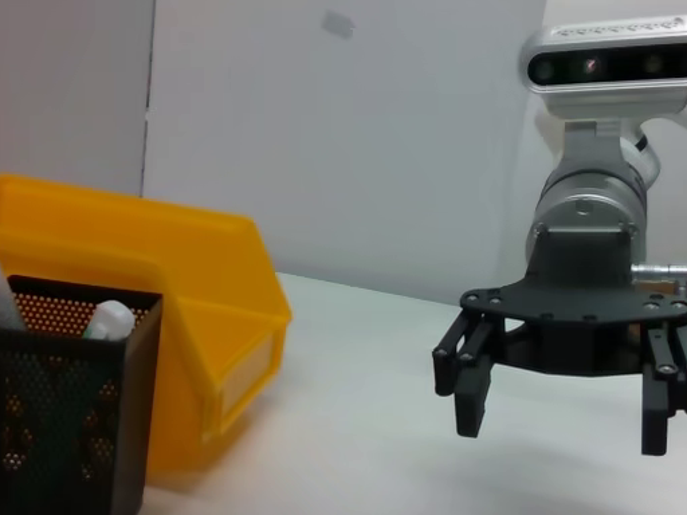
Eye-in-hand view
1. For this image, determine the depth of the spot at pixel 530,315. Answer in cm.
34.8 centimeters
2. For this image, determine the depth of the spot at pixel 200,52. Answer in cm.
88.0 centimeters
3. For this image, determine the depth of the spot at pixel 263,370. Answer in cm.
50.9 centimeters
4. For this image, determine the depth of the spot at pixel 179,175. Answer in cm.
91.1 centimeters
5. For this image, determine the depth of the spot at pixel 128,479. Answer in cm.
36.0 centimeters
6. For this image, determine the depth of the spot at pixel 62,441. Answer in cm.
32.7 centimeters
